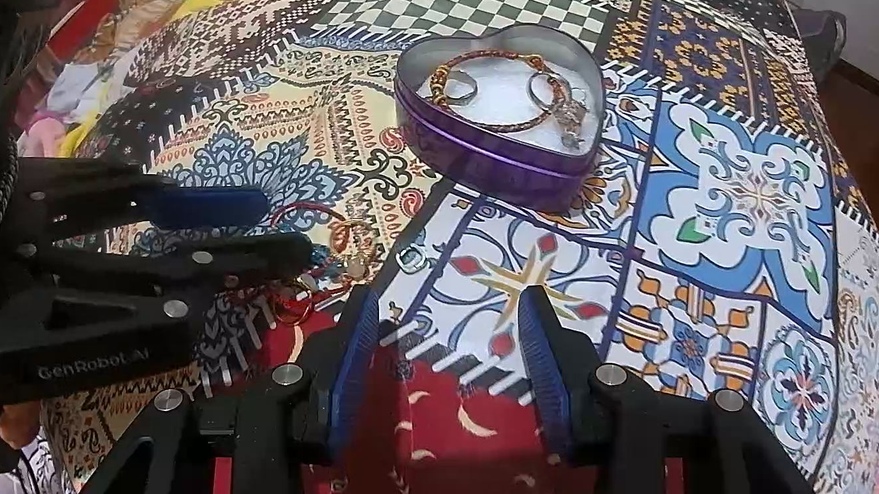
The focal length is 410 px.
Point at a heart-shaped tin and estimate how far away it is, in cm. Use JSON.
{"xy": [503, 157], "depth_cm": 15.8}
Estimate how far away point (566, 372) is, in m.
0.08
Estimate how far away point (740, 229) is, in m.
0.16
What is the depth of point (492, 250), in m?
0.15
